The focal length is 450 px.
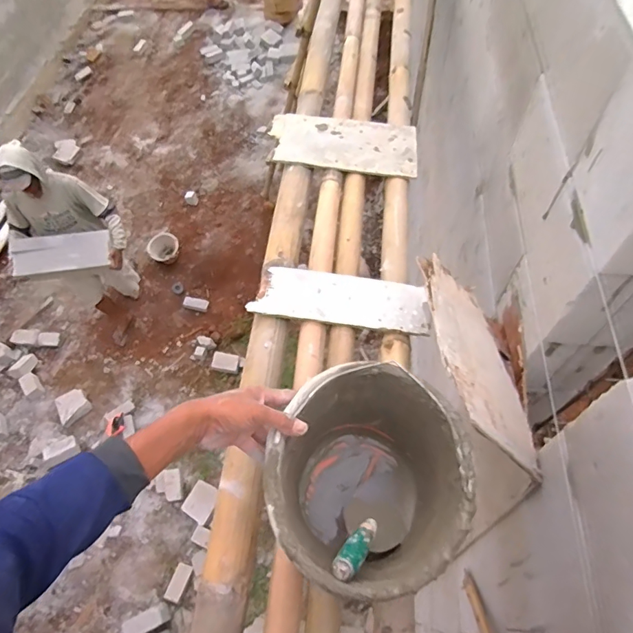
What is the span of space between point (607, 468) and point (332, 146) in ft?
3.050

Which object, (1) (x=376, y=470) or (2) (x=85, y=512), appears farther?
(1) (x=376, y=470)

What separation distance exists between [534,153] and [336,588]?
0.843 meters

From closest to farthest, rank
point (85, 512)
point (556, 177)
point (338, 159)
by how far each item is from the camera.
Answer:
point (85, 512), point (556, 177), point (338, 159)

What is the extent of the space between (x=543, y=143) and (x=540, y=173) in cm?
5.4

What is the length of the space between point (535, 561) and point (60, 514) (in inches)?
29.42

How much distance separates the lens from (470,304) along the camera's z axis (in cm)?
89.6

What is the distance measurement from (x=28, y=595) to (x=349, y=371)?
1.376ft

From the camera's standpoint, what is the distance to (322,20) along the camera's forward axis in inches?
61.16

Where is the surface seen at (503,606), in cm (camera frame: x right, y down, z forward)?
(37.4, 57.9, 90.0)

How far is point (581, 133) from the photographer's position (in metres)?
0.694

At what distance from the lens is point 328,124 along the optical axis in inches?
47.93

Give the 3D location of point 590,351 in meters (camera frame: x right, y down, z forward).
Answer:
(0.493, 0.062, 0.810)

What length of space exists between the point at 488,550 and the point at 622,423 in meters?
0.626

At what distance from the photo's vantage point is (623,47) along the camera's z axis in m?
0.590

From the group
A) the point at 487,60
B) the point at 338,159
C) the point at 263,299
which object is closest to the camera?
the point at 263,299

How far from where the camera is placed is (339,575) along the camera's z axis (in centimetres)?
50.5

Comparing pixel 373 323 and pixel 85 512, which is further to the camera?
pixel 373 323

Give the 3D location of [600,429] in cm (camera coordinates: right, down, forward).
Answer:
(36.6, 14.6, 58.1)

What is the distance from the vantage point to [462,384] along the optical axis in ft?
2.133

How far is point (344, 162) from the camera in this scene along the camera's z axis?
45.08 inches

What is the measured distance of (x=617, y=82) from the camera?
602 millimetres

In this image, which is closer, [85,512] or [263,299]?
[85,512]
